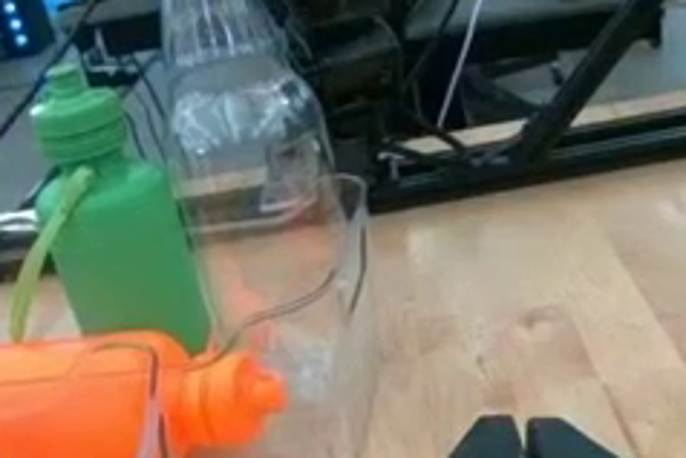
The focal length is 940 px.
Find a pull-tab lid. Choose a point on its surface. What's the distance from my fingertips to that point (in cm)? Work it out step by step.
Where the fingertips would meet: pixel (520, 449), depth: about 11.0 cm
Pull-tab lid: pixel (76, 116), depth: about 47.2 cm
Ahead = object depth - fingertip depth = 47.2 - 11.0 = 36.2 cm
Right of the fingertips: about -19.2 cm
Down from the fingertips: about -10.5 cm
Straight-line distance = sqrt(ahead^2 + right^2 + down^2) = sqrt(36.2^2 + (-19.2)^2 + (-10.5)^2) = 42.3 cm
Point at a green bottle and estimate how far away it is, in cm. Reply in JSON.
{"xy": [122, 252], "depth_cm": 49.1}
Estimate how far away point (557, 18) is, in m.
1.05
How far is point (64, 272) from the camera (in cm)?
49.8
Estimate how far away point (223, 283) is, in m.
0.48
